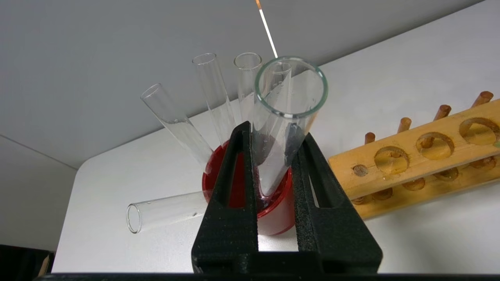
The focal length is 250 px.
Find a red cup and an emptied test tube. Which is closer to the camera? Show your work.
Red cup: pixel (276, 216), depth ≈ 20.8 cm
Emptied test tube: pixel (205, 63), depth ≈ 18.0 cm
Comparison: 18.0 < 20.8
Answer: emptied test tube
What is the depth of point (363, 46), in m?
0.361
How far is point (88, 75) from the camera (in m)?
0.320
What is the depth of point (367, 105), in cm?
30.8
